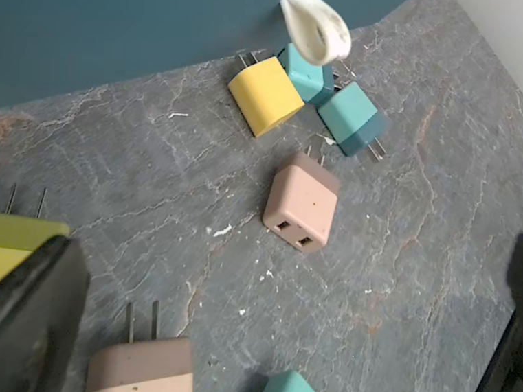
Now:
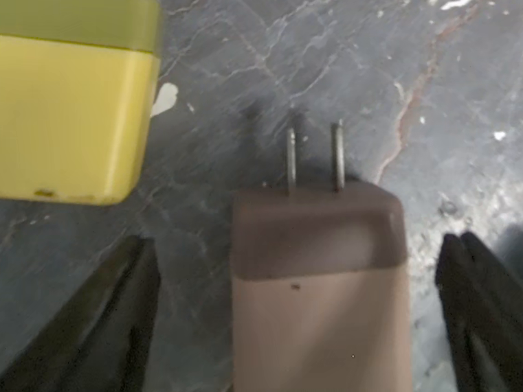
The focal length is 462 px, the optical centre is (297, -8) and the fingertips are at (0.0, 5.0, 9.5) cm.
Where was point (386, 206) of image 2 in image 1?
[183, 341]
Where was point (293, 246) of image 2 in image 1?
[134, 364]
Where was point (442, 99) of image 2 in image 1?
[212, 290]
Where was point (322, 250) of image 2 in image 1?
[151, 364]
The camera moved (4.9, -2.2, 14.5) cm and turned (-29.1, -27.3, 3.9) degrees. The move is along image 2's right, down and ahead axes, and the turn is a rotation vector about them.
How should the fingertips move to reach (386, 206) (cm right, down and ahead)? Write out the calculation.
In image 1: (183, 341)
Lens distortion: small, but non-square pixels can throw off triangulation
Estimated depth ≈ 11.2 cm
Right of the camera ≈ 2.2 cm
Down from the camera ≈ 4.9 cm
Offset = (right, down, depth) − fingertips = (2.2, 4.9, 11.2) − (0.0, 5.0, 9.5) = (2.2, -0.1, 1.7) cm
If I closed now, would that point be between the fingertips? no
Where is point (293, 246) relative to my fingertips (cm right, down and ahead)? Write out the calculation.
In image 1: (134, 364)
Lens distortion: small, but non-square pixels can throw off triangulation
Estimated depth ≈ 10.6 cm
Right of the camera ≈ -0.1 cm
Down from the camera ≈ 5.5 cm
Offset = (right, down, depth) − fingertips = (-0.1, 5.5, 10.6) − (0.0, 5.0, 9.5) = (-0.1, 0.5, 1.1) cm
If I closed now, would that point be between the fingertips? maybe
